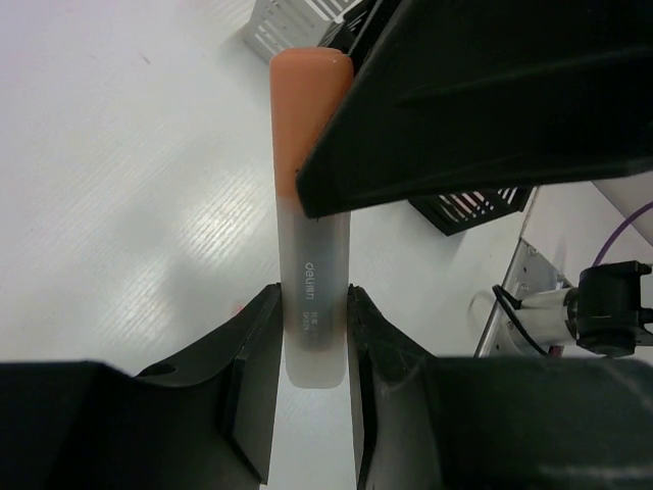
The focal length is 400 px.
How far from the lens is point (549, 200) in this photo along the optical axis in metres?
0.602

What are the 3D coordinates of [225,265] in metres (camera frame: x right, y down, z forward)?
(-0.098, 0.019, 0.375)

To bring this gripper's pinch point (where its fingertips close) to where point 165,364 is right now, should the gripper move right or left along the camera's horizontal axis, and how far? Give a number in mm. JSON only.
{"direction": "left", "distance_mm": 25}

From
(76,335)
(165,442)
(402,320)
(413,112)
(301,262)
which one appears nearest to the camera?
(165,442)

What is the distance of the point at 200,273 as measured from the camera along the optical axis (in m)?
0.363

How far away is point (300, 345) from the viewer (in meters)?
0.144

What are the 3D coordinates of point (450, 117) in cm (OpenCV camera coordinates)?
(2.6, -2.8, 8.8)

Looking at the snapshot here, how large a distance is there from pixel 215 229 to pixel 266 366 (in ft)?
0.940

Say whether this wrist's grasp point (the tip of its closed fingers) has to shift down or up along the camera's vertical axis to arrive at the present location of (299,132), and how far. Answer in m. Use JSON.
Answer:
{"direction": "up", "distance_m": 0.050}

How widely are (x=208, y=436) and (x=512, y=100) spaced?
0.085m

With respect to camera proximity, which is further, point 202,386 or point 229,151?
point 229,151

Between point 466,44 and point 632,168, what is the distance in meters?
0.042

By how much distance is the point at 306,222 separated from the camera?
0.404 feet

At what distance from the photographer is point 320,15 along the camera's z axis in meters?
0.359

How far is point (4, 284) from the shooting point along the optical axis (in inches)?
11.79

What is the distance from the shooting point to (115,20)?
1.254 feet

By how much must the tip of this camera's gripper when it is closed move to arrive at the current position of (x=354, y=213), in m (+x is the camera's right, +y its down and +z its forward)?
(0.034, -0.054, 0.301)

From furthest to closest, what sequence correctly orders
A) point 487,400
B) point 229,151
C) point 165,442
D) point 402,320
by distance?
point 402,320
point 229,151
point 165,442
point 487,400

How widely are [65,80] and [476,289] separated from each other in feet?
1.611

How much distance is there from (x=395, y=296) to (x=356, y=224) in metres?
0.092

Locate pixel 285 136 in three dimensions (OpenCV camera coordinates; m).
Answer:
(-0.013, -0.031, 0.112)

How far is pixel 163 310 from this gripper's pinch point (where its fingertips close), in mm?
240

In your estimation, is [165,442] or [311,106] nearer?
[165,442]

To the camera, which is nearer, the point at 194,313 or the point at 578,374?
the point at 578,374

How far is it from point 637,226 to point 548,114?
771 millimetres

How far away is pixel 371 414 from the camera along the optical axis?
6.2 centimetres

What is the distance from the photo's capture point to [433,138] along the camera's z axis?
3.58 inches
